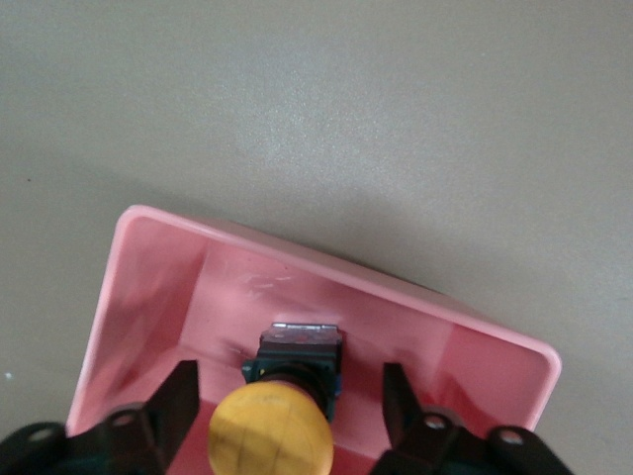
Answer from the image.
What is the lateral distance, with direction, from the gripper tips to the pink bin at [148, 298]? left by 5 centimetres
on the wrist cam picture how far up or down is the pink bin at [148, 298] from where the fingers aim up by 4 centimetres
Check whether the yellow button at [274, 435] sits less than 3 centimetres away from the jaw tips. Write 1 for yes and 0 for no. 0
